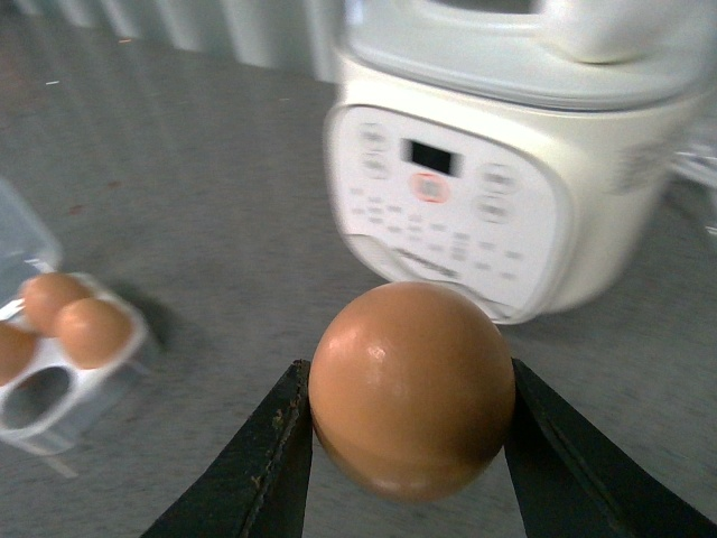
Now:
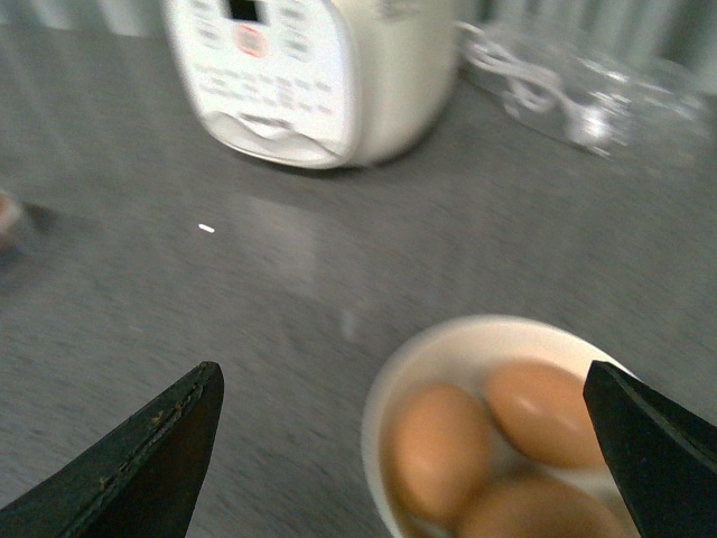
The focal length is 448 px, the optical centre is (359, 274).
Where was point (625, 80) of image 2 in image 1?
out of view
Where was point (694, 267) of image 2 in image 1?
out of view
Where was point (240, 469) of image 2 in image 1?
out of view
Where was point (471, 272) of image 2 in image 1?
hidden
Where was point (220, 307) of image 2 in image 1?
hidden
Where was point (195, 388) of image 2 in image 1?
on the gripper
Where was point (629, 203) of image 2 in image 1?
out of view
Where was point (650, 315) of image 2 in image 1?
out of view
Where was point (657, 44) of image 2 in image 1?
out of view
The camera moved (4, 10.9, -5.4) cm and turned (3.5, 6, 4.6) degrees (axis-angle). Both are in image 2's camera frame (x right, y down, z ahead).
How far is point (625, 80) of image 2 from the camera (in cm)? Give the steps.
Same point in image 1: out of view, so can't triangulate
Estimated depth: about 40.8 cm
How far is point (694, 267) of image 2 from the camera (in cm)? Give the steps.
Same point in image 1: out of view, so can't triangulate
Estimated depth: about 29.2 cm
